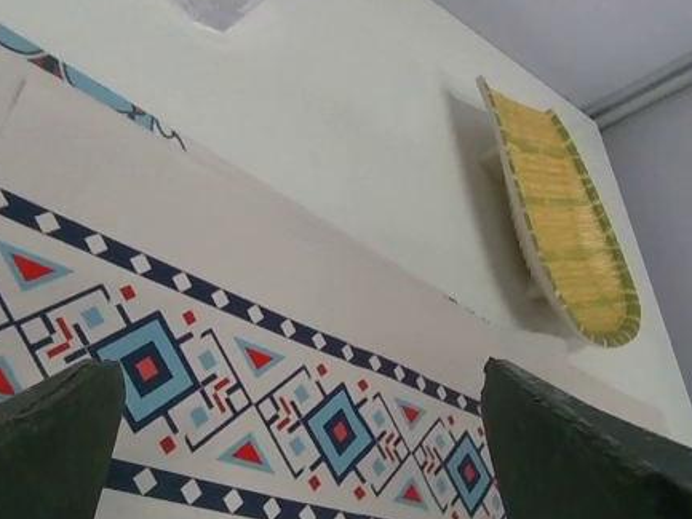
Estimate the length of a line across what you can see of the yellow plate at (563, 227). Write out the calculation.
Real size ≈ 20.5 cm
Opposite edges: (511, 99), (610, 345)
Apparent size = sqrt((610 - 511)^2 + (345 - 99)^2) = 265 px
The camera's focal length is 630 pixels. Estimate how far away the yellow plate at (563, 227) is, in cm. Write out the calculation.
Depth = focal length * real size / apparent size = 630 * 20.5 / 265 = 48.7 cm
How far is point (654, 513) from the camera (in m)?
0.076
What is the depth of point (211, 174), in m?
0.279
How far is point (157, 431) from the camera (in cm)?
21.8
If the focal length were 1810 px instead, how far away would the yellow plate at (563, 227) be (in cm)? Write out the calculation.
Depth = focal length * real size / apparent size = 1810 * 20.5 / 265 = 140.0 cm
